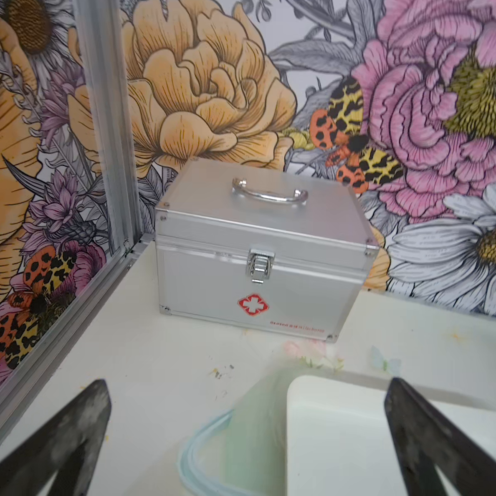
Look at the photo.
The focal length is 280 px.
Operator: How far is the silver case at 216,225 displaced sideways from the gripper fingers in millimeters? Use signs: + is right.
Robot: -39
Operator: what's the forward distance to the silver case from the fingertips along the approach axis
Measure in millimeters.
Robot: 218
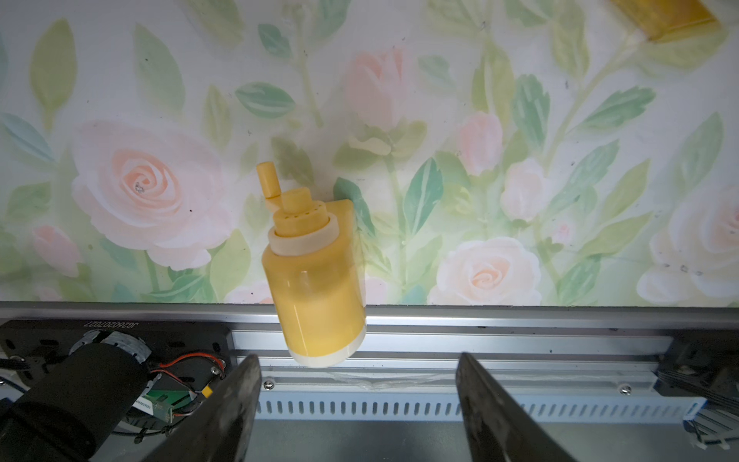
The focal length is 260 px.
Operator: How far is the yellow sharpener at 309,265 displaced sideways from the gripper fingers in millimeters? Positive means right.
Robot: -24
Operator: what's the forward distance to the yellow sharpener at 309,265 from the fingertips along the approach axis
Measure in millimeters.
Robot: 35
